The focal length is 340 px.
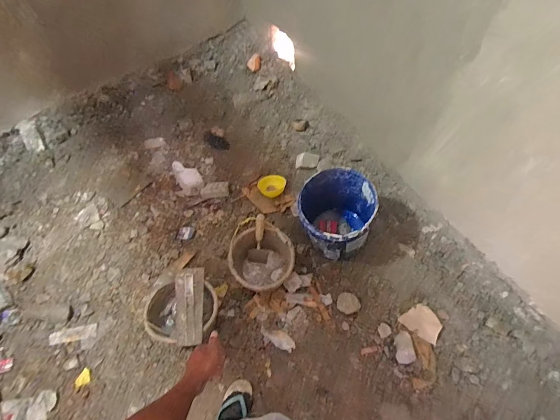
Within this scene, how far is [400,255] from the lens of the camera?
4.820 feet

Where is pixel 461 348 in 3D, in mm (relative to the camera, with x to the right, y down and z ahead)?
(693, 529, 1292)

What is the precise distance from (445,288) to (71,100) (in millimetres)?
1888

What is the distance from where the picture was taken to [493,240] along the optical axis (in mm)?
1336

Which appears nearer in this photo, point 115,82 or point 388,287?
point 388,287

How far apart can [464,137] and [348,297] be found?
75.1cm

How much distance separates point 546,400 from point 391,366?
1.730ft

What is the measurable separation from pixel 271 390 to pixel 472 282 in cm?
93.4

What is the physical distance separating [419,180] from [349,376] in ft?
2.842

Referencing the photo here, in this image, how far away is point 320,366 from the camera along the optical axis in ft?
4.181

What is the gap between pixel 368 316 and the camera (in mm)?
1364

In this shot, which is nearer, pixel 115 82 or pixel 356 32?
pixel 356 32

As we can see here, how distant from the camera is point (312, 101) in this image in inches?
74.11

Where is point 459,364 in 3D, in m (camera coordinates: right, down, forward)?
(0.672, 0.582, 1.268)

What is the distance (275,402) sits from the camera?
1.195m

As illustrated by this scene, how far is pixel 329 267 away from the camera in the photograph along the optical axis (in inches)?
58.11

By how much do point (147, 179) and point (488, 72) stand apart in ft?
4.711

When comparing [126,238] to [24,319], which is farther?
[126,238]

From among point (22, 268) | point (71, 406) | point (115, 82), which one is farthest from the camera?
point (115, 82)

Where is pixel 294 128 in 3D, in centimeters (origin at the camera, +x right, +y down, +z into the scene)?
(7.9, -43.5, 179.2)

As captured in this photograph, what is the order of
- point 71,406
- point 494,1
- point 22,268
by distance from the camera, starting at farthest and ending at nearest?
point 22,268, point 71,406, point 494,1

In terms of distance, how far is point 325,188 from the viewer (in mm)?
1413

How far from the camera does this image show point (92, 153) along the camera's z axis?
5.253 ft
